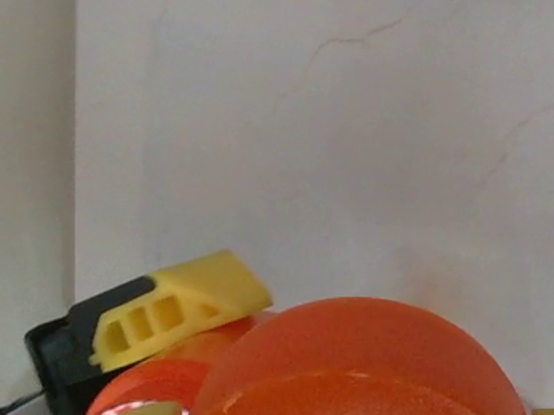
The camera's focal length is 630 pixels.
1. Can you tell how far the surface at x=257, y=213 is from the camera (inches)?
About 19.0 in
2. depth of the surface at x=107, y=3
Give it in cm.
About 66.3 cm
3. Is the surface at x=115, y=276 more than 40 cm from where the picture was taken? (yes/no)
Yes
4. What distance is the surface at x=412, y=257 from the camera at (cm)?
About 36.6 cm
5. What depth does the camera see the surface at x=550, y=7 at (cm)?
About 29.2 cm
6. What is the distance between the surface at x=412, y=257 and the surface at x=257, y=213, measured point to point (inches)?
About 6.0 in
